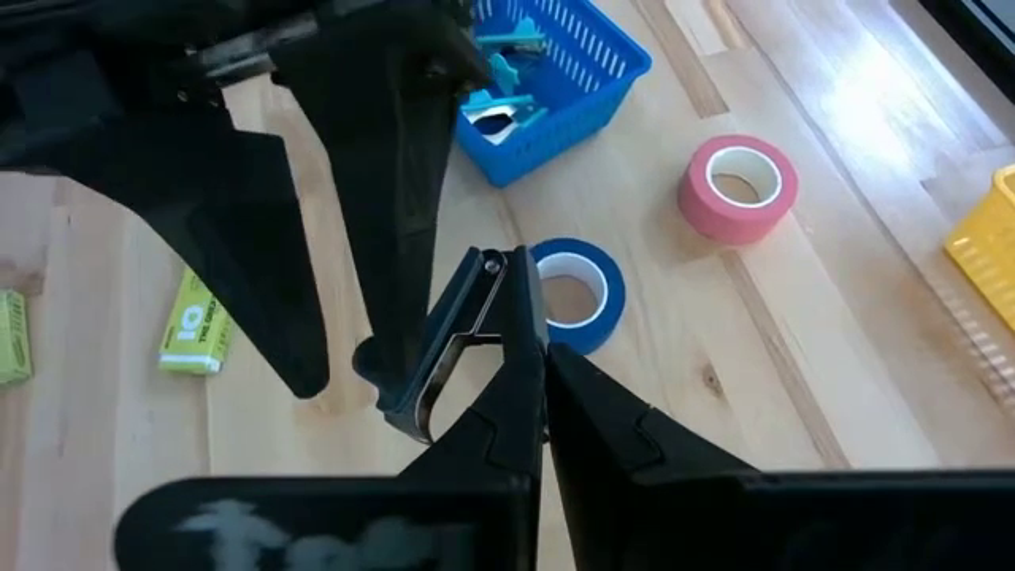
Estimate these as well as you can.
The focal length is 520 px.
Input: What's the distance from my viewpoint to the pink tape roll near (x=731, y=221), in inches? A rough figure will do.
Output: 11
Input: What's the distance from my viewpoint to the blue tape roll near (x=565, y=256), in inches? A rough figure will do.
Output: 11
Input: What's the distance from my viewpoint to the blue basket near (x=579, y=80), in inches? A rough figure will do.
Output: 13
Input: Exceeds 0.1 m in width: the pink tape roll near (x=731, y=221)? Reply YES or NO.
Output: NO
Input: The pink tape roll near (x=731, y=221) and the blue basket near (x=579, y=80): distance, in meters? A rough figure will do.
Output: 0.13
